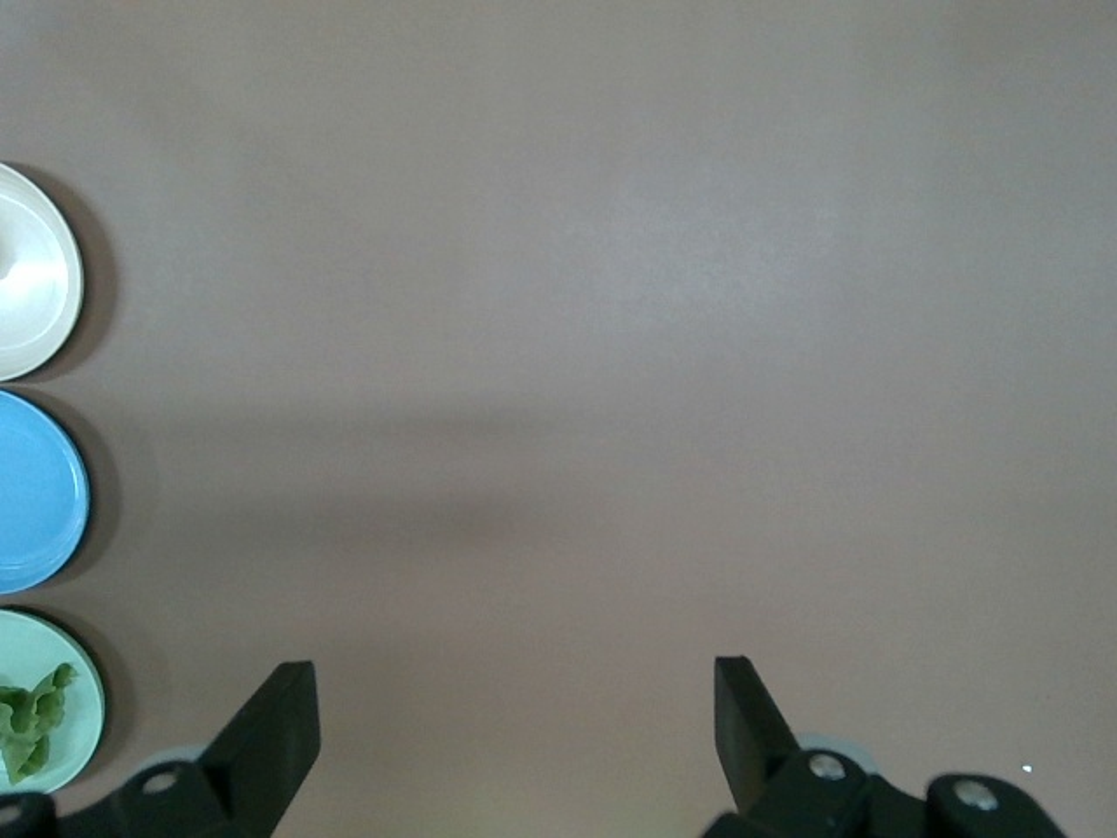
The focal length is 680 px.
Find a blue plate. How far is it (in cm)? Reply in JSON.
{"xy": [44, 480], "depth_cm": 62.8}
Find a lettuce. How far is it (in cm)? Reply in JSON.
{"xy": [32, 714], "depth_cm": 64.0}
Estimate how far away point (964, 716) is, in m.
0.66
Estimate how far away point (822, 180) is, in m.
0.59
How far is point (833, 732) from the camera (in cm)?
66.5
